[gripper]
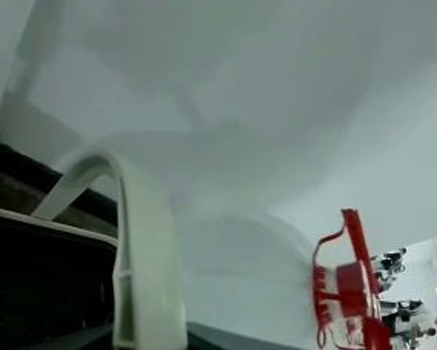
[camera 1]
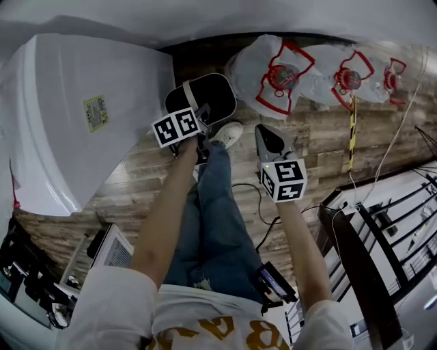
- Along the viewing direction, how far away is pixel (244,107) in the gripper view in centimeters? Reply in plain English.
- The image puts pixel (244,107) in the gripper view at a depth of 31.0 cm.
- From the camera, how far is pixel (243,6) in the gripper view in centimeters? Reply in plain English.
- The depth of pixel (243,6) in the gripper view is 21.5 cm.
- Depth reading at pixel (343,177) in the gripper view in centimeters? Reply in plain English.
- Relative to the camera, pixel (343,177) in the gripper view sits at a depth of 42.0 cm.
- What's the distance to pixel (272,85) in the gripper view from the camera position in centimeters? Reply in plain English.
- Along the camera's viewing axis, pixel (272,85) in the gripper view is 28.5 cm out.
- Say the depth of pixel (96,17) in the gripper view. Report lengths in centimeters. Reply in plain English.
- The estimated depth of pixel (96,17) in the gripper view from the camera is 19.8 cm.
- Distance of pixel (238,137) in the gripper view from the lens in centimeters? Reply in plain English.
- The image puts pixel (238,137) in the gripper view at a depth of 34.7 cm.
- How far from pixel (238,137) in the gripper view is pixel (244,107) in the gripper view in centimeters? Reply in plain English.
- Taking depth into account, pixel (244,107) in the gripper view and pixel (238,137) in the gripper view are 4.9 cm apart.
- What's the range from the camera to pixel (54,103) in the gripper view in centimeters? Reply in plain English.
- The range from the camera to pixel (54,103) in the gripper view is 26.8 cm.
